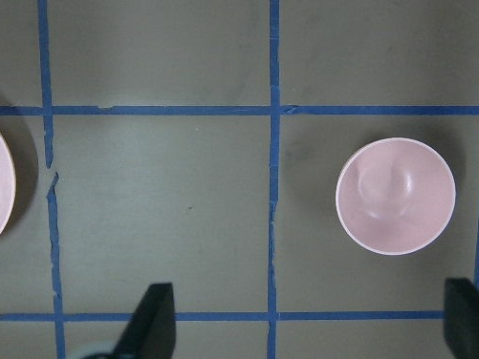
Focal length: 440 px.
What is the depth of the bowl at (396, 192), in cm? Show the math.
Physical size ~ 12.2 cm
Edge pixels: (336, 196), (455, 196)
Apparent size = 455 - 336 = 119 px
Distance from the camera = focal length * physical size / apparent size = 440 * 12.2 / 119 = 45.1 cm
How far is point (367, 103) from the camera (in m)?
0.486
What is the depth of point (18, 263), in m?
0.501
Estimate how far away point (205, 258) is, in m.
0.504
